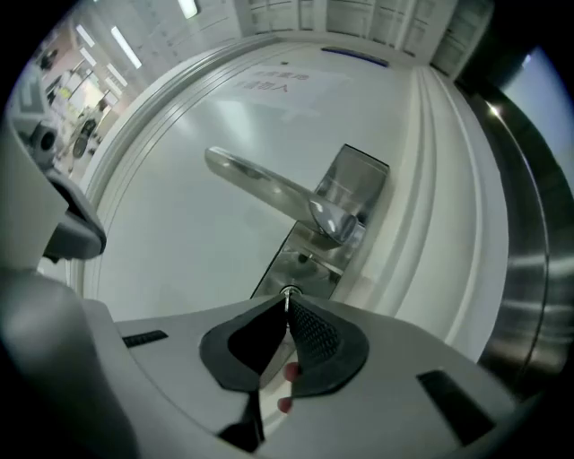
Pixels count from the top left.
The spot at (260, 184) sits 98 millimetres from the camera.
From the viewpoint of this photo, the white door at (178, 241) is 170 millimetres away.
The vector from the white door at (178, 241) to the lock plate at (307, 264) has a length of 186 millimetres.
